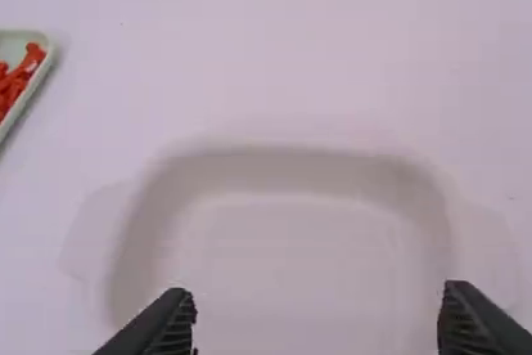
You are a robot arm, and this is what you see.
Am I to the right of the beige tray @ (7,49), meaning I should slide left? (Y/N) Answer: Y.
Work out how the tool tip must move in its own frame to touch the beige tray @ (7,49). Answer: Left 27.2 cm, down 5.5 cm and forward 35.2 cm.
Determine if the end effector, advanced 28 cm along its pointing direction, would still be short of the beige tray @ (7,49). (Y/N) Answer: Y.
